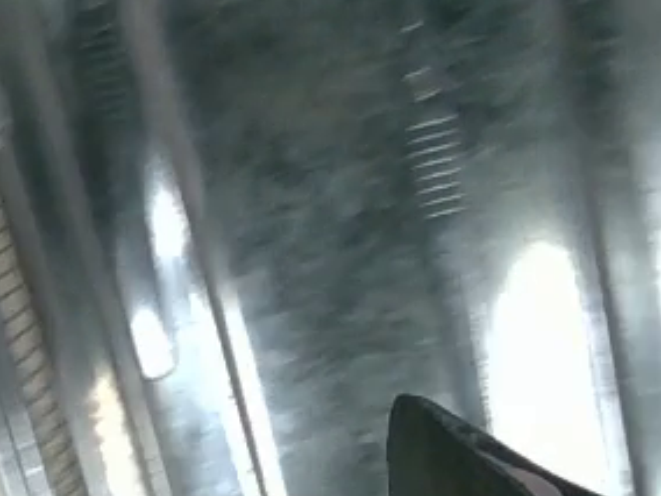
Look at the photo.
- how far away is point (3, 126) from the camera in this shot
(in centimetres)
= 22.8
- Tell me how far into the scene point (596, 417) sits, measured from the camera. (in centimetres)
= 26.5
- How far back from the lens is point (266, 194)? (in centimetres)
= 24.9
